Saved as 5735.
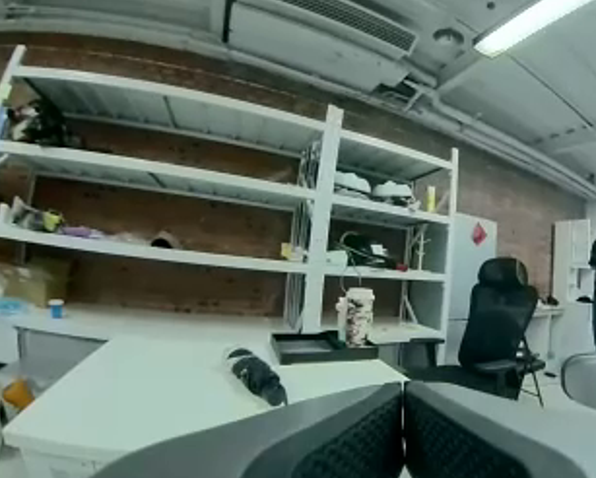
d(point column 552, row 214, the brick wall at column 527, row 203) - 0.69 m
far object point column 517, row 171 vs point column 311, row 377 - Point column 517, row 171
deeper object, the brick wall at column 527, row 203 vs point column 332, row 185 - The brick wall at column 527, row 203
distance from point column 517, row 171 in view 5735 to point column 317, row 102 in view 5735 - 2.65 m
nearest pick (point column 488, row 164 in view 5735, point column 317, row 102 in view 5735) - Point column 317, row 102 in view 5735
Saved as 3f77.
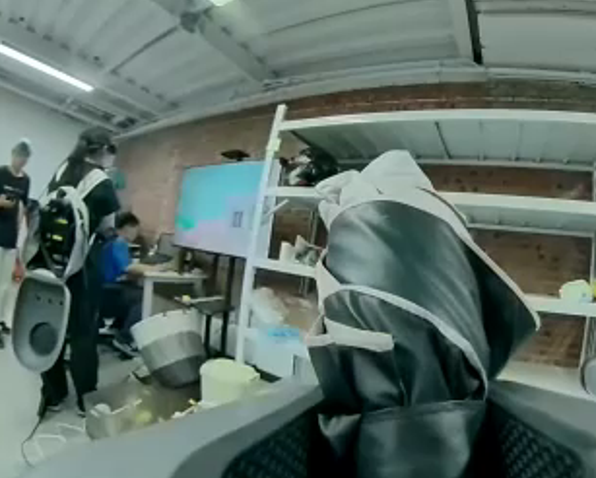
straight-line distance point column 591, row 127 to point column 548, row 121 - 0.23 m
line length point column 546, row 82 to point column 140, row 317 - 3.63 m
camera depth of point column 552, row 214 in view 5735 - 3.11 m
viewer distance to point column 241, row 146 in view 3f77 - 2.98 m
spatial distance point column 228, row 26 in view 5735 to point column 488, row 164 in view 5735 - 2.94 m
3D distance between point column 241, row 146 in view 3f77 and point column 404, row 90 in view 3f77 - 1.67 m
